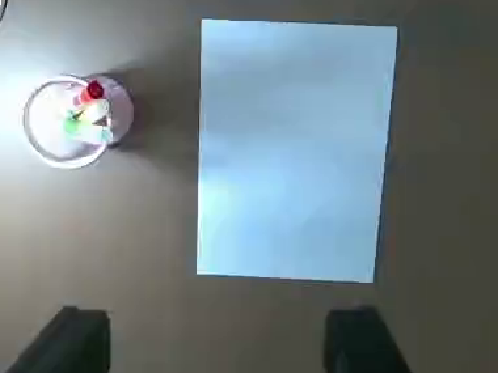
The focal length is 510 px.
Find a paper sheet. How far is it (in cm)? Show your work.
Pixel: (295, 149)
Endpoints: (287, 279), (300, 22)
Size in the image = sqrt((300 - 287)^2 + (279 - 22)^2) = 257 px
True size ≈ 29.9 cm
Depth = focal length * true size / size in the image = 510 * 29.9 / 257 = 59.3 cm
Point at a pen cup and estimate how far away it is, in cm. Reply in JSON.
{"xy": [75, 119], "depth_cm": 52.7}
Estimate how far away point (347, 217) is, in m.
0.59
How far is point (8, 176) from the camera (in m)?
0.59
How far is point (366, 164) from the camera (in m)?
0.58
